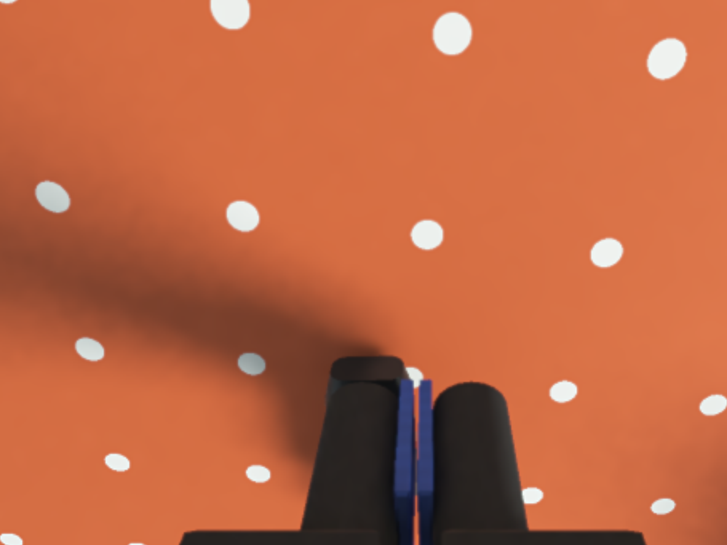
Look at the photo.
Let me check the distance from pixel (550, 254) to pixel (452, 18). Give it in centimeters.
4.1 centimeters
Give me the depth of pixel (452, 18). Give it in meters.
0.079 meters
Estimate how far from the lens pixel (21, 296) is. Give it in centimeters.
10.9 centimeters
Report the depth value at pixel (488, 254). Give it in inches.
3.8 inches
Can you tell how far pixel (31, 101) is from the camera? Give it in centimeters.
9.1 centimeters
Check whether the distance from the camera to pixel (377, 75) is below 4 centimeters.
No
